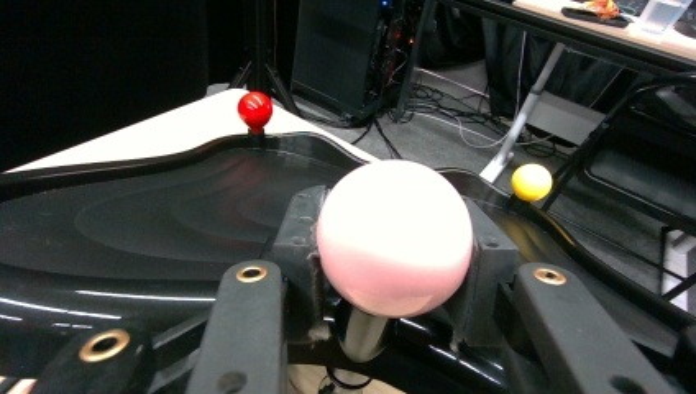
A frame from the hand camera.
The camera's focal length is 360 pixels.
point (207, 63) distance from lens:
1.47 m
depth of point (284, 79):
1.58 m
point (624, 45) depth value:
0.80 m
